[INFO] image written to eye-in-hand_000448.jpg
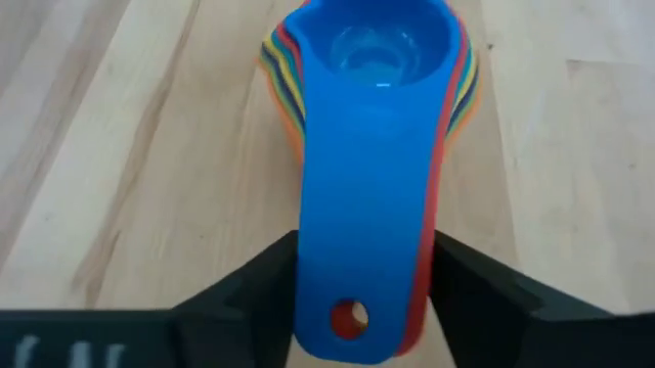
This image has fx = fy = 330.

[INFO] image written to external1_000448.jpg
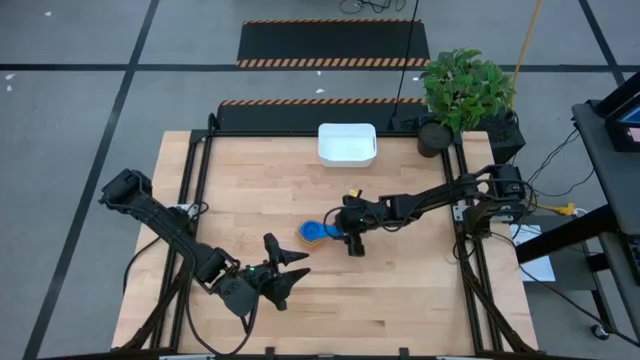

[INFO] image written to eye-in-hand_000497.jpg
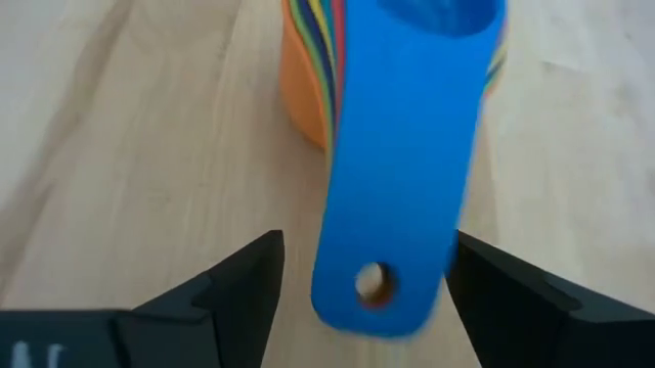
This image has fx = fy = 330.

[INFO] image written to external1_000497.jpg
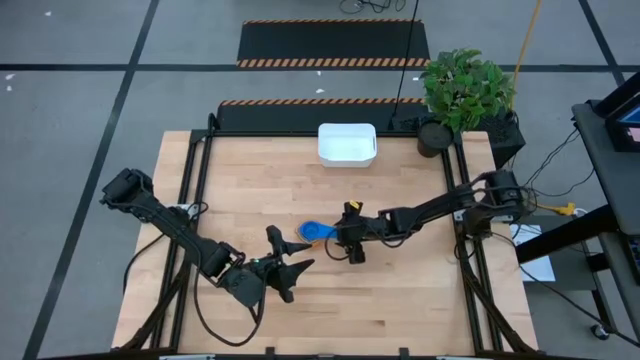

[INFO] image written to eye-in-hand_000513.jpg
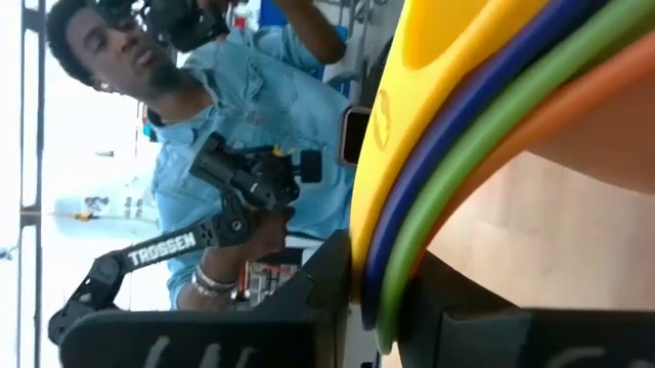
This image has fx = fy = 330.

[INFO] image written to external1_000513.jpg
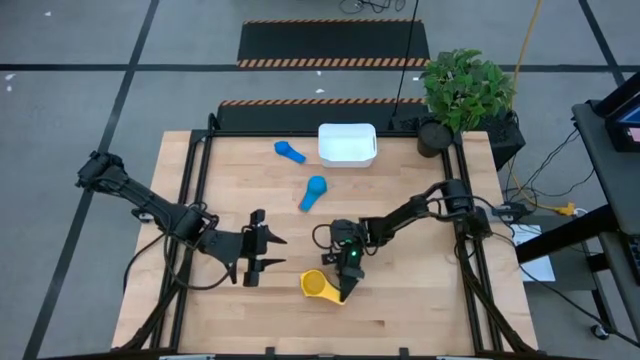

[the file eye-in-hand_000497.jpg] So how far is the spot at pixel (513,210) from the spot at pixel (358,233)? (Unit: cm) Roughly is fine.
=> 13
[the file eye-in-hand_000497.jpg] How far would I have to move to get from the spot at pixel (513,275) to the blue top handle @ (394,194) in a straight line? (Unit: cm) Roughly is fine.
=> 3
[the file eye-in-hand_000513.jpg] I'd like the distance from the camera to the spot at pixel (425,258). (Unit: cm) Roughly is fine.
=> 8
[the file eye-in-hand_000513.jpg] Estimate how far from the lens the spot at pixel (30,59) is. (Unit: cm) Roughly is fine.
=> 235
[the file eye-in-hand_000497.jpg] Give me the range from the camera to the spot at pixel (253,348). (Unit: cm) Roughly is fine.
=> 8
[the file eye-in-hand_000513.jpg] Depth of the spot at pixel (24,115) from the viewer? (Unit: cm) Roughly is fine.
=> 236
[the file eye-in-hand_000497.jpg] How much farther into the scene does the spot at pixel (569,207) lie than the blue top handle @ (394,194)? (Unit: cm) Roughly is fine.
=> 10
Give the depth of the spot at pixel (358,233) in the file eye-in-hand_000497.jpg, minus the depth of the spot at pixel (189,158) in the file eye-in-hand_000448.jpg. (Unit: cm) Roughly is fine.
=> -10
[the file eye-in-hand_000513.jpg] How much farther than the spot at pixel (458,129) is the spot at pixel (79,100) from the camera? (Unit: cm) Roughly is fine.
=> 240
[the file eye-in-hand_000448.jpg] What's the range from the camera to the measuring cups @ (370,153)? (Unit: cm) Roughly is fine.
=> 9
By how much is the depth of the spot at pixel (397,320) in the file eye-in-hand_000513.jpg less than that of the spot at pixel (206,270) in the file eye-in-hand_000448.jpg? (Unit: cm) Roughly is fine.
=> 7
